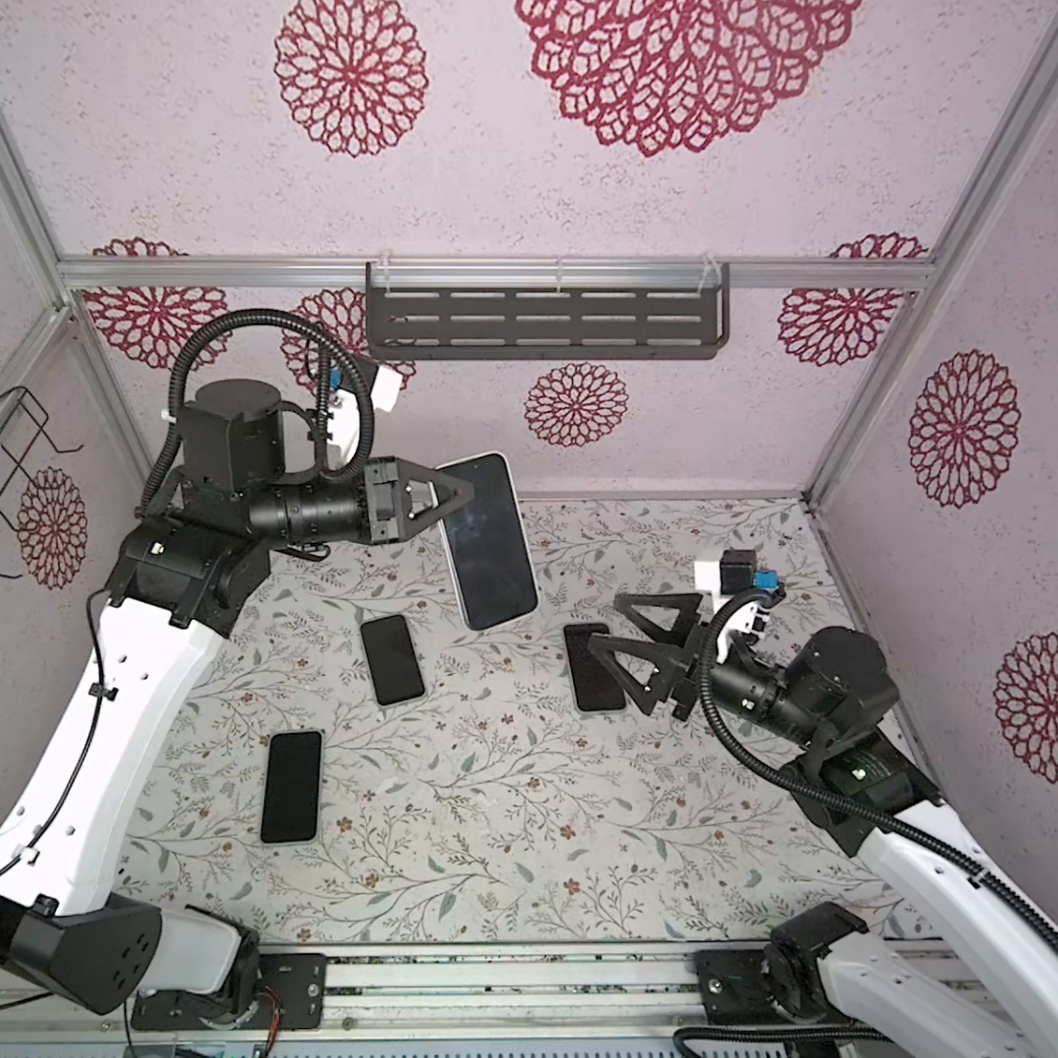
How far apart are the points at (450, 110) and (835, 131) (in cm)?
45.8
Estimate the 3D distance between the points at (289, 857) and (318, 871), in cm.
4.0
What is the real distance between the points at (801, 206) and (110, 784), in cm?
100.1
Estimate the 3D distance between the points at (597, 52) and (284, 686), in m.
0.87
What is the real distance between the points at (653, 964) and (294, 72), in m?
1.08
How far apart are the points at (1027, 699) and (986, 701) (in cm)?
6.6
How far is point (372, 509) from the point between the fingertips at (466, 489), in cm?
10.8
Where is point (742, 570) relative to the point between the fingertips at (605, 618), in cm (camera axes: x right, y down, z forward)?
8.9, -4.6, -10.0
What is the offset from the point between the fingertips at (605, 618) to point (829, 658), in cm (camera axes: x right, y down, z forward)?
14.2, 2.0, -13.1
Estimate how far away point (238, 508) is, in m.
0.47
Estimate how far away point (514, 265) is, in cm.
93.4
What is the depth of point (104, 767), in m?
0.41
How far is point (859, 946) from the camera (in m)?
0.64
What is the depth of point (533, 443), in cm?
120.3
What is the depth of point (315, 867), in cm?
84.6
